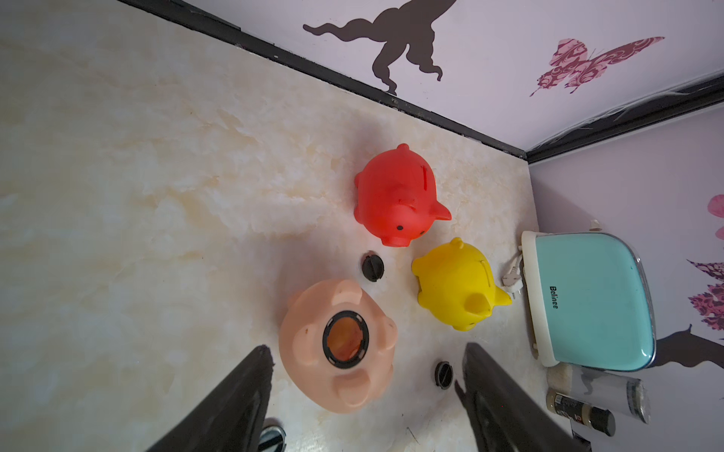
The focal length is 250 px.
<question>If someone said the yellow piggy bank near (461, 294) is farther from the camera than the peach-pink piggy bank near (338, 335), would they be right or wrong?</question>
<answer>right</answer>
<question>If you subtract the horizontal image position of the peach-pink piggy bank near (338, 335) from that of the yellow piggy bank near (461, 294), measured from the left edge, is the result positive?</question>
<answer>yes</answer>
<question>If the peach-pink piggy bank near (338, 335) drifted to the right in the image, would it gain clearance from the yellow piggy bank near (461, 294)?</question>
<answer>no</answer>
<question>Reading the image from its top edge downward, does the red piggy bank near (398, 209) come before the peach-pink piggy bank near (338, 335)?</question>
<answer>yes</answer>
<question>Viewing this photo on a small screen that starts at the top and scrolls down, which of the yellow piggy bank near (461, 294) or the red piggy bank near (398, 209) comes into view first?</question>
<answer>the red piggy bank</answer>
